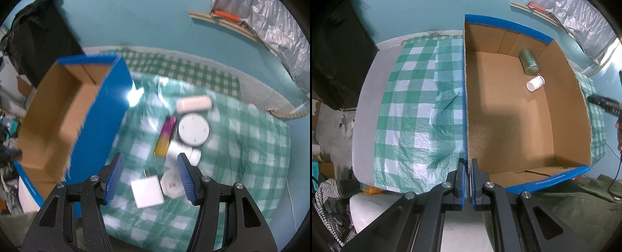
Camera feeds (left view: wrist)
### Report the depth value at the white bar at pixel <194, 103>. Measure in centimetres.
20.9 centimetres.

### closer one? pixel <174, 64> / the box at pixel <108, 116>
The box at pixel <108, 116> is nearer the lens.

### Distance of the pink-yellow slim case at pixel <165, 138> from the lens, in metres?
Around 0.219 metres.

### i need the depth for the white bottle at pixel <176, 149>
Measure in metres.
About 0.191 metres.

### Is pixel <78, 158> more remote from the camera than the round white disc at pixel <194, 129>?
No.

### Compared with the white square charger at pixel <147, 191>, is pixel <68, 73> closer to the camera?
No.

